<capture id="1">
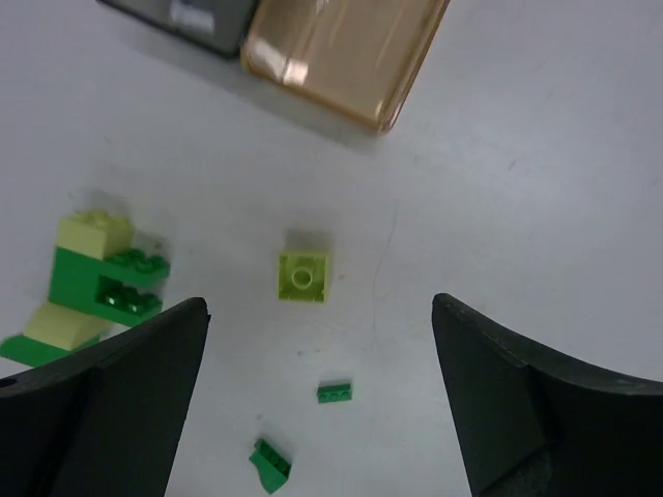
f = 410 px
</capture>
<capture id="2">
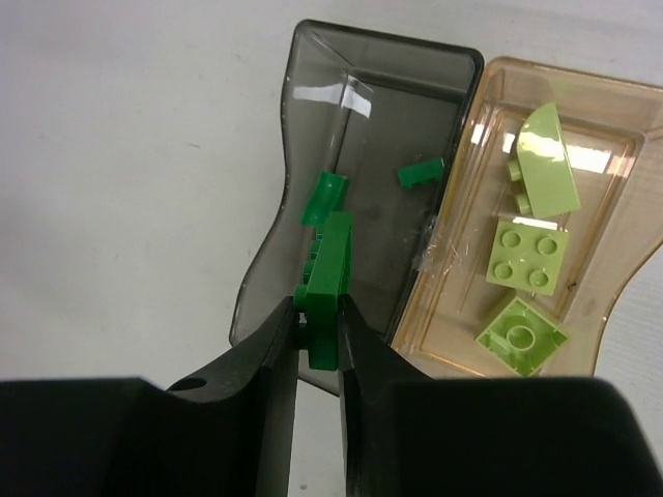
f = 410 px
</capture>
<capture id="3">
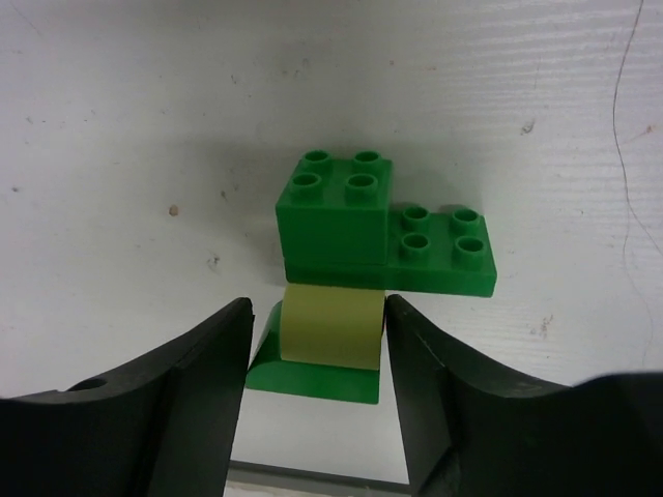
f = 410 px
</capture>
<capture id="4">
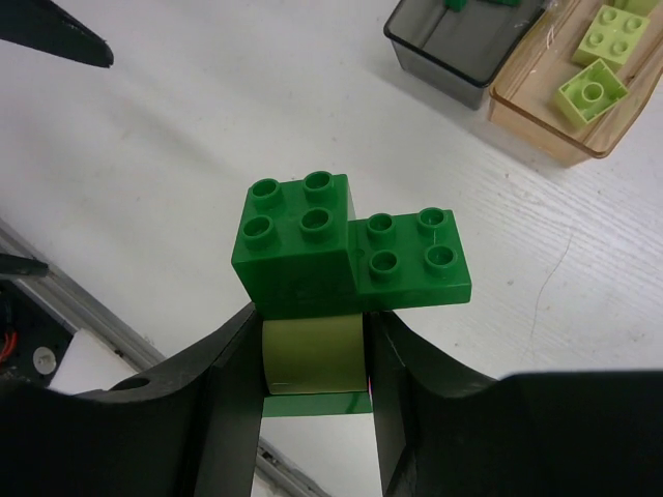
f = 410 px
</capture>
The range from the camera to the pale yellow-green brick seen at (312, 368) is 4.9 in.
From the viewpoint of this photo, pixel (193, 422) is 2.6 in away.
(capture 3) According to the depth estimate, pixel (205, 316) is 7.8 in from the camera.
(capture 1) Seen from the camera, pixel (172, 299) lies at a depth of 11.4 in.
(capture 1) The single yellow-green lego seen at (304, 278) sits 10.3 in from the camera.
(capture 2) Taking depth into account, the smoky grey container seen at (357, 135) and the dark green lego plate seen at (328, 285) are 5.2 in apart.
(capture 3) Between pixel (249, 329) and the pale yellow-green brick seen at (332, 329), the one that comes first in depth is the pale yellow-green brick seen at (332, 329).
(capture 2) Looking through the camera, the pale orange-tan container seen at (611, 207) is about 7.8 in away.
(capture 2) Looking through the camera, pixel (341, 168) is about 9.5 in away.
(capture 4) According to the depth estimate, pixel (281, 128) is 14.1 in from the camera.
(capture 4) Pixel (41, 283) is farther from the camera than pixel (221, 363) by 13.9 in.
